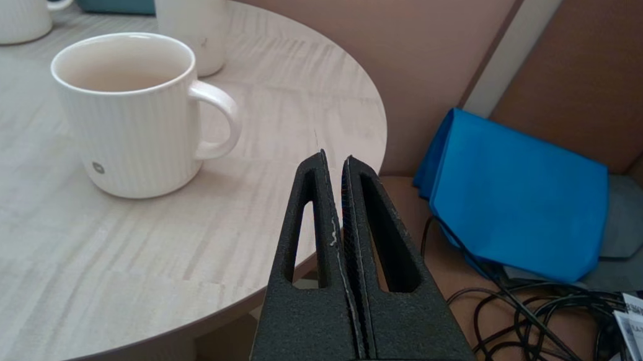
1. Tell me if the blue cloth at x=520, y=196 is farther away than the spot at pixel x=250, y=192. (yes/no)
Yes.
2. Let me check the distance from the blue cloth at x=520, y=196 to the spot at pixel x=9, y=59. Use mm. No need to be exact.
700 mm.
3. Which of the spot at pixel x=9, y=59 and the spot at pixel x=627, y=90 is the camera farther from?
The spot at pixel x=627, y=90.
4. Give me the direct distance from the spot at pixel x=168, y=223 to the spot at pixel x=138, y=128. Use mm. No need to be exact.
76 mm.
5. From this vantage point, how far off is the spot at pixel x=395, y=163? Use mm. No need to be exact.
873 mm.
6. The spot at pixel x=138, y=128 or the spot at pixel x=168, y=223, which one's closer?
The spot at pixel x=138, y=128.
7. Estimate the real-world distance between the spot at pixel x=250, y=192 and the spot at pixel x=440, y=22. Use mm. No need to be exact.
494 mm.
